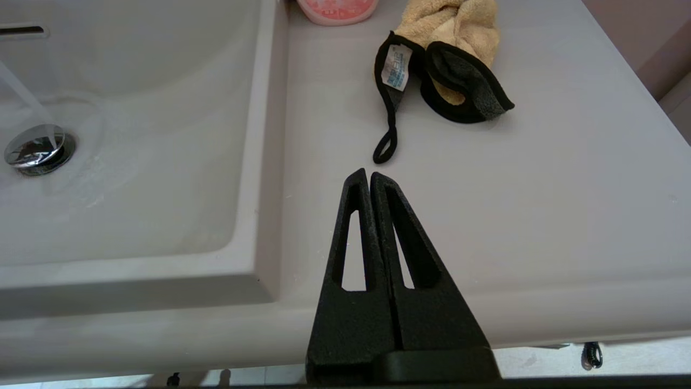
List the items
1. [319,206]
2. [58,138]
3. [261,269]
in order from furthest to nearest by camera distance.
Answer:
[58,138] > [319,206] > [261,269]

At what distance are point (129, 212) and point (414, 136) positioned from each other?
28.6 centimetres

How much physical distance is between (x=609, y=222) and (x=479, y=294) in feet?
0.43

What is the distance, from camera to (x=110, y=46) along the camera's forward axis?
406 mm

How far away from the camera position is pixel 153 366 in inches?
9.90

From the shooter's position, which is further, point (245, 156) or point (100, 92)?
point (100, 92)

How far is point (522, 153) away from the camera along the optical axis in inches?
12.61

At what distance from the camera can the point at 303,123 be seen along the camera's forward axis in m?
0.35

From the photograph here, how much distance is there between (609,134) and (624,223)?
9.6cm

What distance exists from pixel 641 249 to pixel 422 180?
0.18 metres

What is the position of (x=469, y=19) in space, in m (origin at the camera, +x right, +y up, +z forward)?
(0.115, 0.166, 0.325)

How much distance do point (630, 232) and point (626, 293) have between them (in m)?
0.05

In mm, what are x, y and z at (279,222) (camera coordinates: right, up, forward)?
(-55, -22, 286)

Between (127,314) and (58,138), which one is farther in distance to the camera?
(58,138)

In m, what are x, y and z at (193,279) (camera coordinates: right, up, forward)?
(-0.097, -0.053, 0.220)

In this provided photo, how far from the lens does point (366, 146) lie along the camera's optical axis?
1.083 feet

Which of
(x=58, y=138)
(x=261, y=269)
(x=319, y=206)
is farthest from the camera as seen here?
(x=58, y=138)

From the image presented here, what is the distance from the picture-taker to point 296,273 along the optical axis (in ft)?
0.89

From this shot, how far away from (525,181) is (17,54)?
58.0 cm

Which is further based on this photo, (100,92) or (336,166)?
(100,92)

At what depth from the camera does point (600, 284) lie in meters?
0.26

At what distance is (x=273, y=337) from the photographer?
251 mm

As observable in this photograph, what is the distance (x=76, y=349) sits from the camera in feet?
0.82
